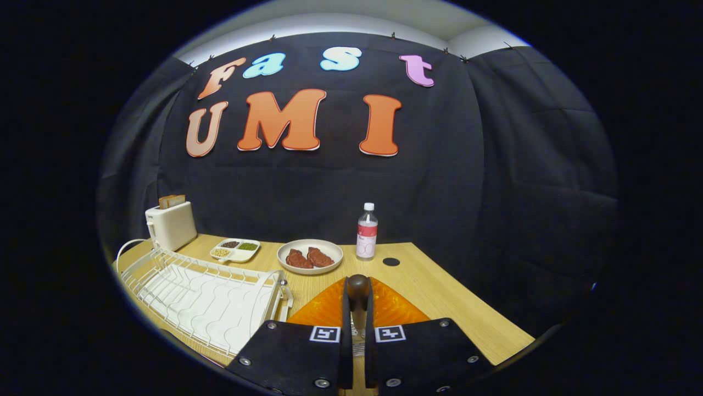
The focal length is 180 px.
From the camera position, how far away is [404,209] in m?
0.70

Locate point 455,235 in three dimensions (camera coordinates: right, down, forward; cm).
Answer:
(46.8, 16.7, 76.1)

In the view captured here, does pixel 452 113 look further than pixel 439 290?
Yes

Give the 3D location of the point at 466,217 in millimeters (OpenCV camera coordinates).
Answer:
(506, 66, 727)

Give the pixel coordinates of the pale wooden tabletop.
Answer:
[440, 286]

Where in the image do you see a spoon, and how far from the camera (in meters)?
[358, 300], 0.107 meters

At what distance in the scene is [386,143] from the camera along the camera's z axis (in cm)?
63.5

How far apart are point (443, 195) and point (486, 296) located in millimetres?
584

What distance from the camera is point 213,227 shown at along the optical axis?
60.0 cm

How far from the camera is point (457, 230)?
753 millimetres

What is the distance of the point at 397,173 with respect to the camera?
66.5 centimetres

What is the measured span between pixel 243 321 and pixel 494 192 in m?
0.95

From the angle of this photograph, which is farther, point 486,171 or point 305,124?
point 486,171

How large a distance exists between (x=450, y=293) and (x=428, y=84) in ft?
3.06

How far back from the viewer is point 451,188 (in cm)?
71.4

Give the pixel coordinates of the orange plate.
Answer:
(396, 308)

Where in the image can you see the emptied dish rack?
(208,300)

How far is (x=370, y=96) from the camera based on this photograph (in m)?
0.59

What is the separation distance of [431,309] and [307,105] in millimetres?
804

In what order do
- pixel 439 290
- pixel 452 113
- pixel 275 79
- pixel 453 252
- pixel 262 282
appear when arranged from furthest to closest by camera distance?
1. pixel 453 252
2. pixel 452 113
3. pixel 275 79
4. pixel 439 290
5. pixel 262 282

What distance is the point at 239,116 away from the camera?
531 millimetres
